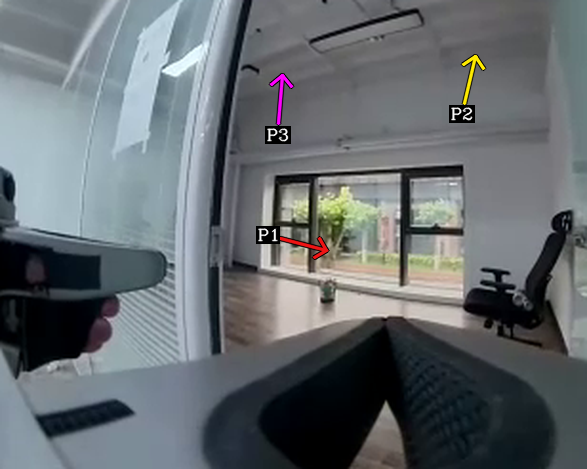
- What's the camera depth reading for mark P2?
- The distance between the lens and mark P2 is 2.70 m.
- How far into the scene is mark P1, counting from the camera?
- In camera coordinates, mark P1 has a depth of 5.11 m.
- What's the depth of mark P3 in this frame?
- The camera is separated from mark P3 by 4.52 m.
